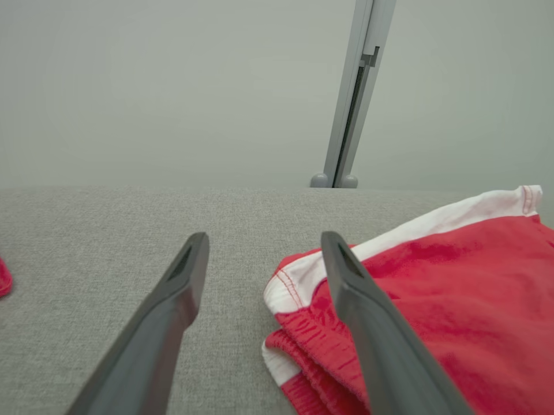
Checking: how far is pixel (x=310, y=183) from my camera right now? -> 0.687 meters
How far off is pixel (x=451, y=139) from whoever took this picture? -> 0.655 meters
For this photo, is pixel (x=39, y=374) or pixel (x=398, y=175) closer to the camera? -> Pixel (x=39, y=374)
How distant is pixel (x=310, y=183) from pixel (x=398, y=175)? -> 0.217 meters
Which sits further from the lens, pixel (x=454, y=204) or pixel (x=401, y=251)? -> Pixel (x=454, y=204)
